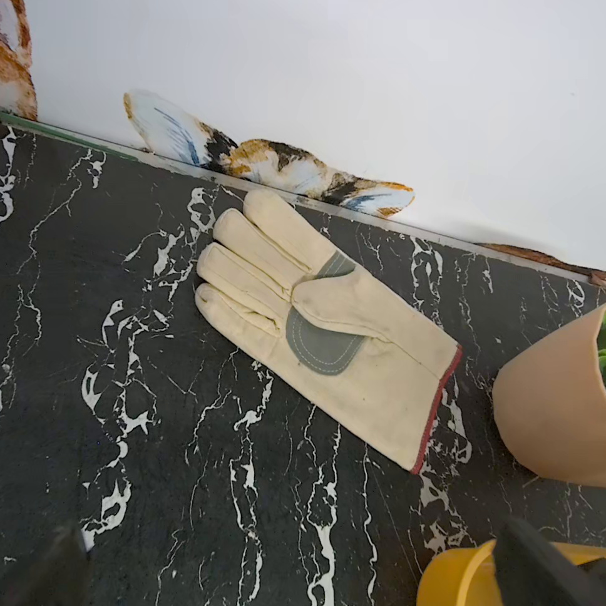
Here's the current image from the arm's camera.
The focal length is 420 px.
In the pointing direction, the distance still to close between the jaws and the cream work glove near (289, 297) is 26.3 cm.
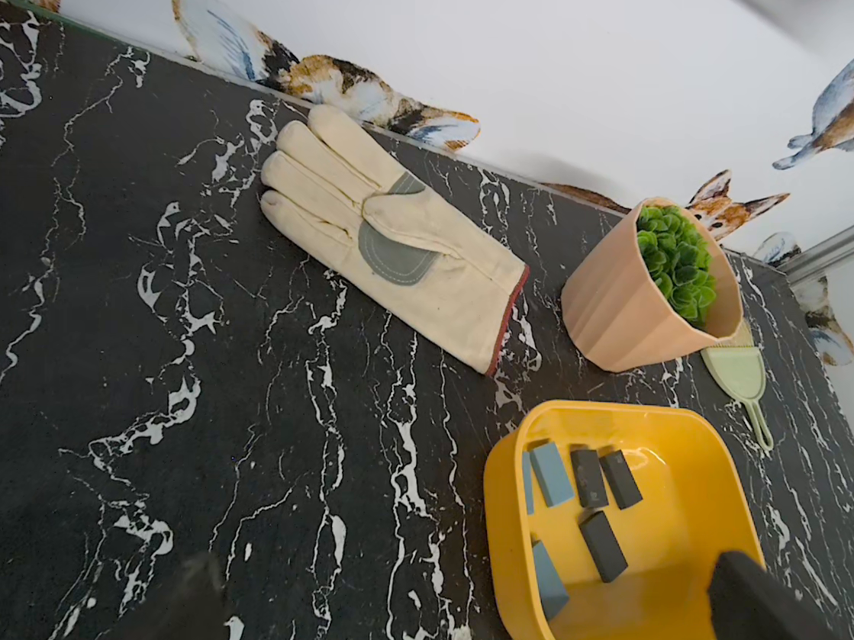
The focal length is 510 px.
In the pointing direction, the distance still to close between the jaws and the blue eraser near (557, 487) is 24.0 cm.
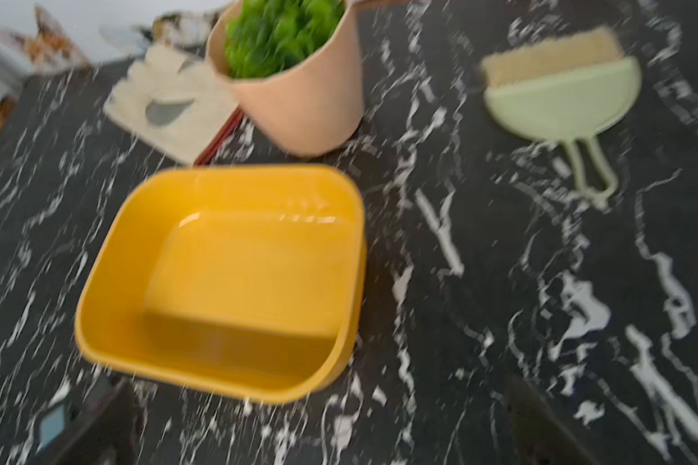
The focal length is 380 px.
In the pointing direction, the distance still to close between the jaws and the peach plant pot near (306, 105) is 25.2 cm.
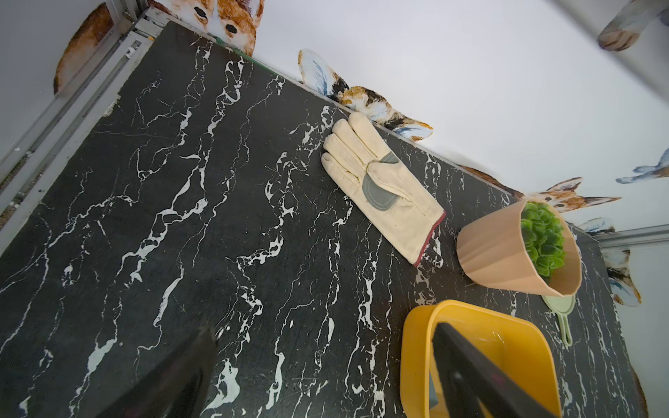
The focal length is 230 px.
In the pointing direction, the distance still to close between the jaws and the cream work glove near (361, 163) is 31.9 cm.
